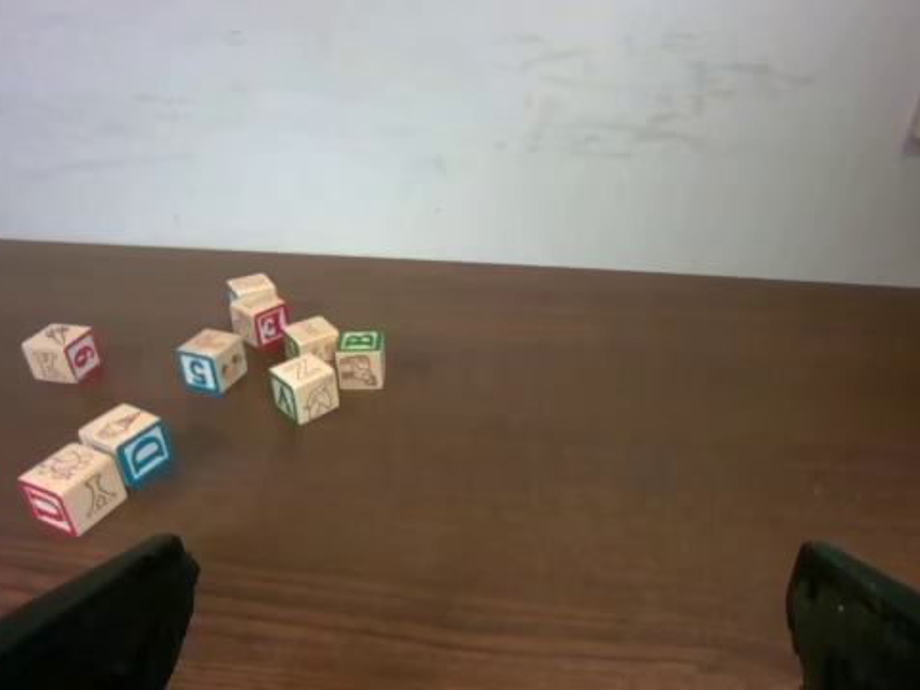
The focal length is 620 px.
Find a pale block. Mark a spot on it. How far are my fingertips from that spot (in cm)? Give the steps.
Where the fingertips would meet: at (485, 571), depth ≈ 9.5 cm
Pale block: at (73, 487), depth ≈ 29.9 cm
Ahead = object depth - fingertip depth = 29.9 - 9.5 = 20.4 cm
Right of the fingertips ≈ -20.0 cm
Down from the fingertips ≈ 3.5 cm
Distance = √(ahead² + right² + down²) = √(20.4² + (-20.0)² + 3.5²) = 28.8 cm
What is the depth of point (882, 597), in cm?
7.4
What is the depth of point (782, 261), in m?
0.606
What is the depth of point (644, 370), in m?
0.460
